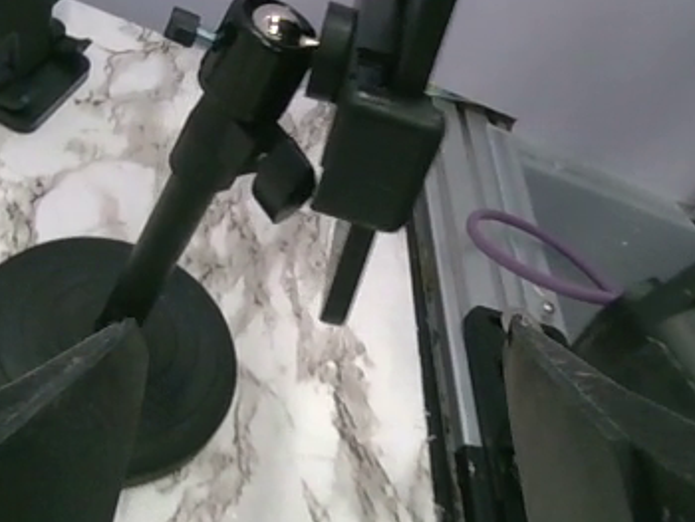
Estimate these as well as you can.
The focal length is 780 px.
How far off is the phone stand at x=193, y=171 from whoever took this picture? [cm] 23.5 cm from the camera.
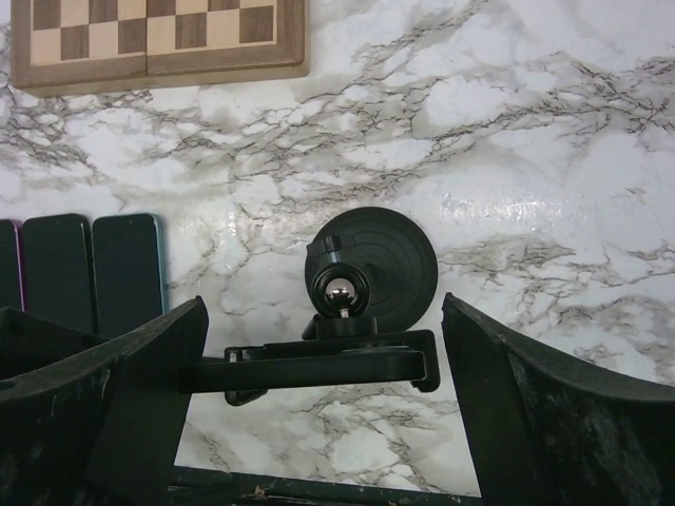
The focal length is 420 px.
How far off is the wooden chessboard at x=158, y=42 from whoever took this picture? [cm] 36.5 cm from the camera.
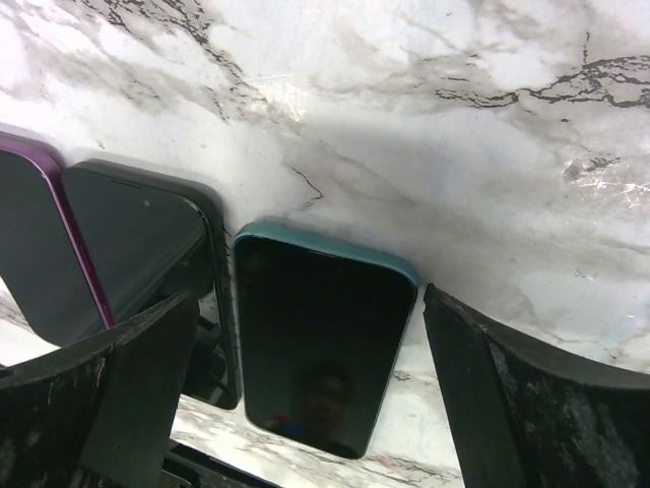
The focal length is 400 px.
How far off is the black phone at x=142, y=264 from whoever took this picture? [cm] 17.7 cm from the camera.
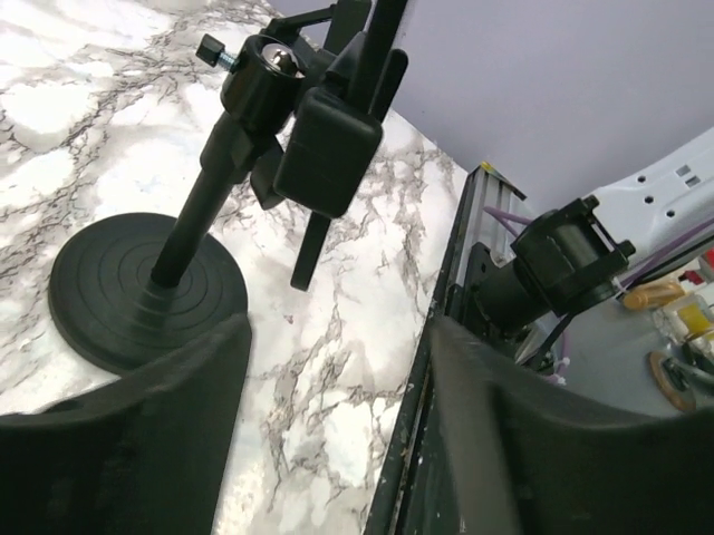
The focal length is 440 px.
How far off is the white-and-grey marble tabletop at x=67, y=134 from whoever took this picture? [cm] 30.0 cm from the camera.
